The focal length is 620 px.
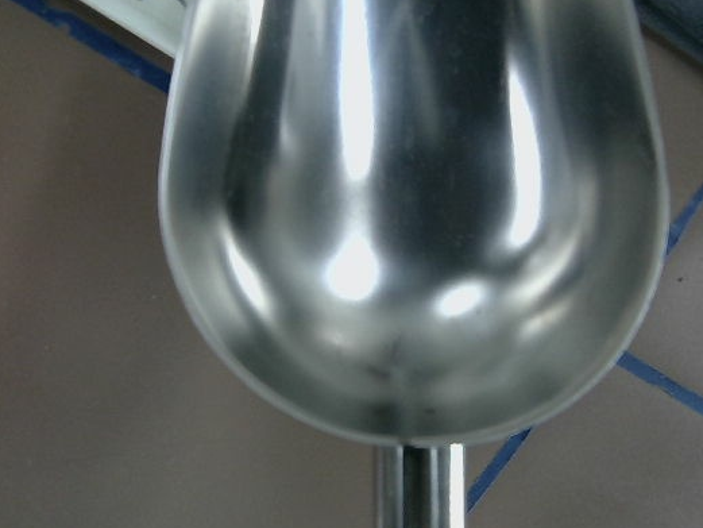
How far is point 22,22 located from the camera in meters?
0.305

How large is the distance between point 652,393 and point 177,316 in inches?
11.35

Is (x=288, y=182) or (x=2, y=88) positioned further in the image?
(x=2, y=88)

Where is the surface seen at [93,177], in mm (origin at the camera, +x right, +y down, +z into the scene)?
(-135, -45, 328)

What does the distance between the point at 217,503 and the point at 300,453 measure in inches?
2.43

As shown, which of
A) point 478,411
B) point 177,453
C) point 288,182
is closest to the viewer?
point 478,411

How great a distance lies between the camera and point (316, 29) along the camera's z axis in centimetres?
16.3

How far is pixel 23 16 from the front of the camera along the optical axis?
1.000ft

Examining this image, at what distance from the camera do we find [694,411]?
385 millimetres

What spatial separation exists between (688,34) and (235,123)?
0.880 feet

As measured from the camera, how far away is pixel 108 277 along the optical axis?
34.5cm

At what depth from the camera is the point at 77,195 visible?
33.1cm

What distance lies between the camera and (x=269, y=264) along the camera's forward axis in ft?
0.486

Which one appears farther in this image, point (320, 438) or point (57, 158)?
point (320, 438)

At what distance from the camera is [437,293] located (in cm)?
14.4

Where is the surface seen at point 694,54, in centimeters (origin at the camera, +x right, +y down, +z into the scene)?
(17.8, -10.9, 32.2)

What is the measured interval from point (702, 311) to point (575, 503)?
0.145m

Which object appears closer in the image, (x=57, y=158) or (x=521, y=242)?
(x=521, y=242)

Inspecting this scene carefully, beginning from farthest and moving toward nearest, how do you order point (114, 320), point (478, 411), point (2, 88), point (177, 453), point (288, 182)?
point (177, 453) > point (114, 320) > point (2, 88) > point (288, 182) > point (478, 411)

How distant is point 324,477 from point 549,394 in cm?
27.2

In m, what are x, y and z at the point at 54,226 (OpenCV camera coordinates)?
(-0.158, -0.020, 0.335)

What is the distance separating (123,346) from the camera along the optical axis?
357 millimetres
